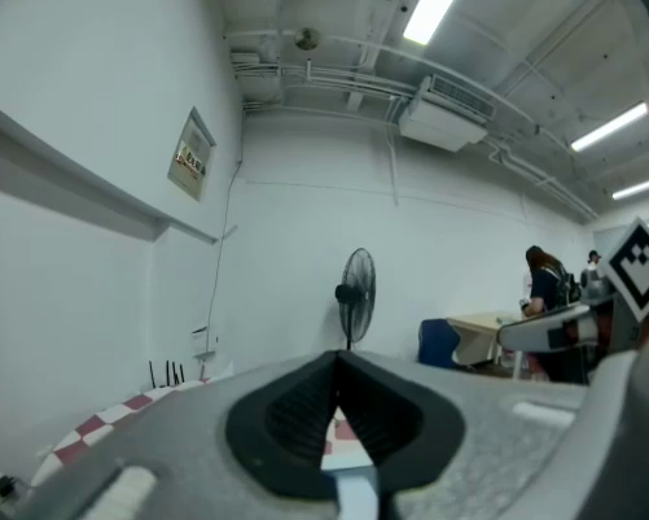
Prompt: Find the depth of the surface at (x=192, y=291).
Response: 4 feet.

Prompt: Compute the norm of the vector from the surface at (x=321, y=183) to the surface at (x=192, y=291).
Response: 5 feet.

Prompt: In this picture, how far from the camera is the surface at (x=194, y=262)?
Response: 4 feet.

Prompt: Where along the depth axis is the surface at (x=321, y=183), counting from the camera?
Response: 6 feet.

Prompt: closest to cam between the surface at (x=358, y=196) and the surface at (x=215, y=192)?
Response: The surface at (x=215, y=192).

